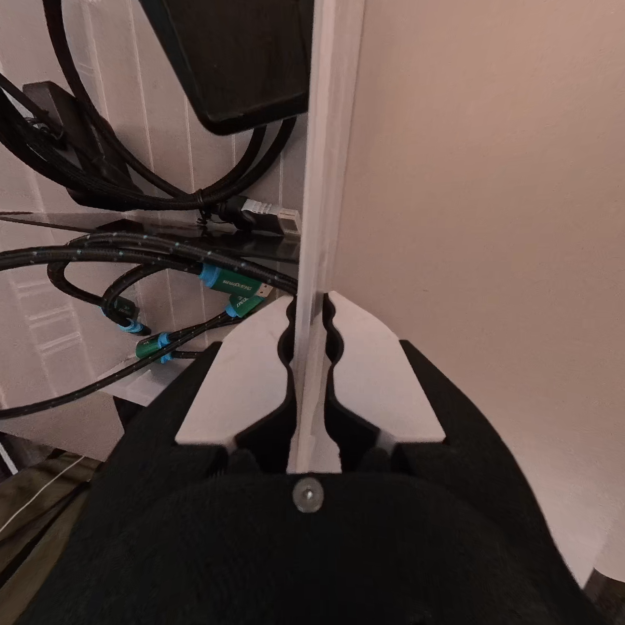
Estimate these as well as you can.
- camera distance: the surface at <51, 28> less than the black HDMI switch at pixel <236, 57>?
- no
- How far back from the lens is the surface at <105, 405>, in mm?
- From where the picture was taken, the surface at <105, 405> is about 334 millimeters away.
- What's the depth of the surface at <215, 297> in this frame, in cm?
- Looking through the camera, the surface at <215, 297> is about 22.2 centimeters away.
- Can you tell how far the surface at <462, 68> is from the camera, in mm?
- The z-distance from the camera to the surface at <462, 68> is 131 millimeters.
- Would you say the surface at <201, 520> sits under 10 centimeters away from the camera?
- yes
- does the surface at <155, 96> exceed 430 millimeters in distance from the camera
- no
